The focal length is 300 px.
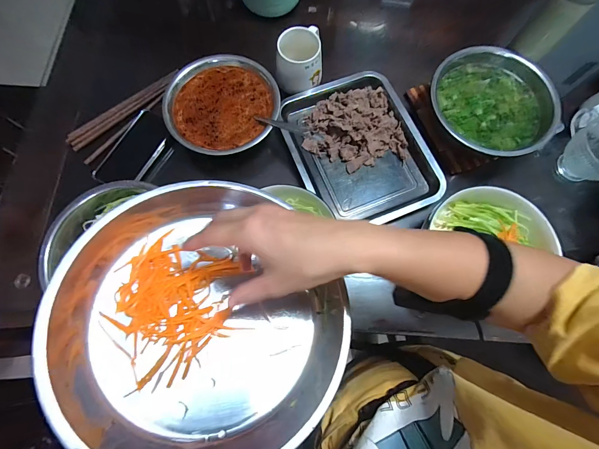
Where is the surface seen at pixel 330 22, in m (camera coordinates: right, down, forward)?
(0.181, -1.193, 1.763)

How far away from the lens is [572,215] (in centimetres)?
60.3

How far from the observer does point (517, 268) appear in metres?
0.25

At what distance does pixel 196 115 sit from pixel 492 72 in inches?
22.53

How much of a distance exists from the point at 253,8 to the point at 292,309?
2.281ft

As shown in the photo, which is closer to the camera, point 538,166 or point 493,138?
point 493,138

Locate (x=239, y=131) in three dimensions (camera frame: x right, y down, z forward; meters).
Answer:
(-0.108, -0.167, 0.540)

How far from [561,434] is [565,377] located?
0.04 metres

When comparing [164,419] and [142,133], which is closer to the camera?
[164,419]

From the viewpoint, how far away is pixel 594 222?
1.867 feet

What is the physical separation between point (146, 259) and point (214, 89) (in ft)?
1.25

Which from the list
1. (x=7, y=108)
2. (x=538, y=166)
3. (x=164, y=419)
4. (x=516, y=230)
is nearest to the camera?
(x=164, y=419)

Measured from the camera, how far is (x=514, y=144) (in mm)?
543

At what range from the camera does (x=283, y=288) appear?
0.24 m

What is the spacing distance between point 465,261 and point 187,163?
1.833 ft

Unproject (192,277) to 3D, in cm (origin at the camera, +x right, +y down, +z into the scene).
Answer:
(-11.7, 5.8, 32.7)

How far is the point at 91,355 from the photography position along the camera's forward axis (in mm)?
280

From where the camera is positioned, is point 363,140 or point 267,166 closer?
point 363,140

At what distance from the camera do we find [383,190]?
0.56m

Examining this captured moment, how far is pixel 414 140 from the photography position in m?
0.56

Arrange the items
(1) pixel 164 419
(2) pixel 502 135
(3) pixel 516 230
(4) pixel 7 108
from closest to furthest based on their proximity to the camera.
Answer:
(1) pixel 164 419
(3) pixel 516 230
(2) pixel 502 135
(4) pixel 7 108

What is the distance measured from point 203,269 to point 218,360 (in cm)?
9.9

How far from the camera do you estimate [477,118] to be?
1.812 feet
